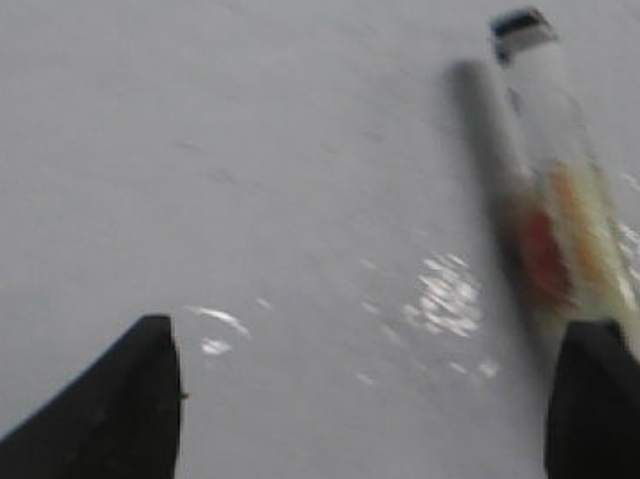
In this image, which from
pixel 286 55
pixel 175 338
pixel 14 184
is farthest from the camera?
pixel 286 55

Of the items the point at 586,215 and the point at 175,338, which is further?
the point at 586,215

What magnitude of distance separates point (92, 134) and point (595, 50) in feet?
0.471

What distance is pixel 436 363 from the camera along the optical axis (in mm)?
210

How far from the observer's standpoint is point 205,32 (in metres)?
0.191

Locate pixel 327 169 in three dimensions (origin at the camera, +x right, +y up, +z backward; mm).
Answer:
(2, 16, -201)

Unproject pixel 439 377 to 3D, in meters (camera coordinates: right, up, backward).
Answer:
(0.029, -0.032, -0.210)

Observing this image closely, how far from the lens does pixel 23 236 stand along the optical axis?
0.174 metres

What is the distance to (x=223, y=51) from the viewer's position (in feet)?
0.632

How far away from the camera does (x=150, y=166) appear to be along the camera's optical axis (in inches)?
7.26

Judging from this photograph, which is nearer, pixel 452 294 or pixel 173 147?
pixel 173 147

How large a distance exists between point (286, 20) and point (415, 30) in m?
0.035

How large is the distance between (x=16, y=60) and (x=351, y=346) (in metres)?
0.094

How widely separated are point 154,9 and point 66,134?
0.110ft

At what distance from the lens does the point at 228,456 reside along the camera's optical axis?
18.8 cm

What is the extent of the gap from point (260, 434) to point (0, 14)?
0.331 ft

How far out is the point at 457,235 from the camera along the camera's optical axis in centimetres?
21.6

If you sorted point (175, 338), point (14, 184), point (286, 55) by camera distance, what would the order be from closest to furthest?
point (175, 338), point (14, 184), point (286, 55)

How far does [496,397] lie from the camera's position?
217 millimetres

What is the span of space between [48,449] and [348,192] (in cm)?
12.7

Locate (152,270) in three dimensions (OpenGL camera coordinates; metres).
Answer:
(-0.034, -0.006, -0.184)

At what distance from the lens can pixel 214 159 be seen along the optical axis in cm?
19.0

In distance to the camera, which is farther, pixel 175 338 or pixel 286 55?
pixel 286 55
